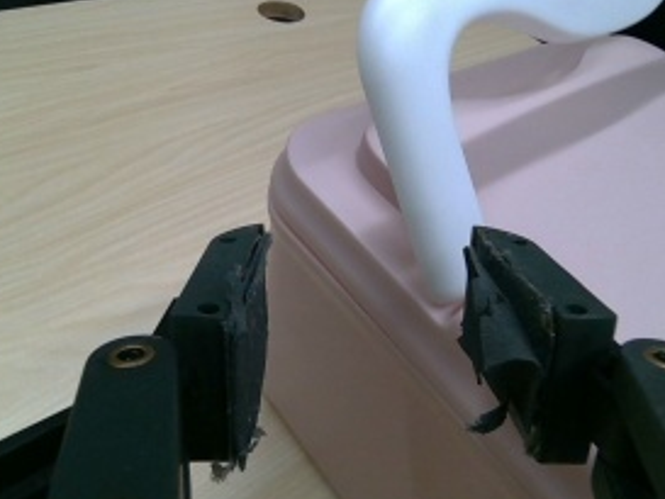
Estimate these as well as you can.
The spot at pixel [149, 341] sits 0.072m from the camera.
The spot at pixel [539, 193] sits 0.163m from the camera.
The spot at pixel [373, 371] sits 0.162m from the camera.
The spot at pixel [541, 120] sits 0.189m from the camera.
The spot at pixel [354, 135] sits 0.172m from the camera.
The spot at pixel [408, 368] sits 0.146m from the camera.
